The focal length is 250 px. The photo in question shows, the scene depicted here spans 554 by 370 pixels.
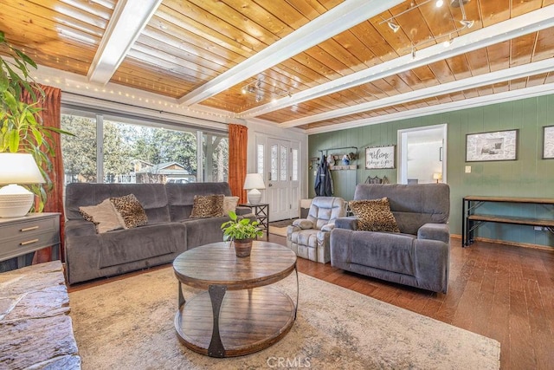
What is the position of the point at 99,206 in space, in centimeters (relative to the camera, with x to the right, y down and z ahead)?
(-207, 25, 291)

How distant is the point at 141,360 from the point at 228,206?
2.59 metres

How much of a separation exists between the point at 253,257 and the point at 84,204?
239cm

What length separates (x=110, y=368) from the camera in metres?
1.39

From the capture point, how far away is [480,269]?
9.60 ft

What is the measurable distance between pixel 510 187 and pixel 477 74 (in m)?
2.05

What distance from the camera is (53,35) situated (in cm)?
238

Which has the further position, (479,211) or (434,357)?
(479,211)

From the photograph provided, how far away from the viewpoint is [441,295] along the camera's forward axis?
2311mm

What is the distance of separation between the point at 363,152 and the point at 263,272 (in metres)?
4.78

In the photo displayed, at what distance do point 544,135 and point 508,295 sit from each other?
2.98m

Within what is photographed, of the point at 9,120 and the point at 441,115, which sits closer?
the point at 9,120

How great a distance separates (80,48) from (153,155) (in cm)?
180

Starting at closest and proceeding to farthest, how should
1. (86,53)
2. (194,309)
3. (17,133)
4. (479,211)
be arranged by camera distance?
(194,309) < (17,133) < (86,53) < (479,211)

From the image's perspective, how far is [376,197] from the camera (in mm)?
3178

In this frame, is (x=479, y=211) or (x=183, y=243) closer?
(x=183, y=243)

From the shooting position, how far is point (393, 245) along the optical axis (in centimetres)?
243

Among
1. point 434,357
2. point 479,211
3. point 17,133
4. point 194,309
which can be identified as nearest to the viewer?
point 434,357

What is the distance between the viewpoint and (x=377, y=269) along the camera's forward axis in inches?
100

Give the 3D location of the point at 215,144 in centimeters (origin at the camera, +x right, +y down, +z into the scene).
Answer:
(-123, -81, 498)

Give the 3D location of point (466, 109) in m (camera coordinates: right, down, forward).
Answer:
(3.34, -1.33, 4.41)

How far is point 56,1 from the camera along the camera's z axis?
6.29ft

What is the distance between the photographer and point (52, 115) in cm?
307
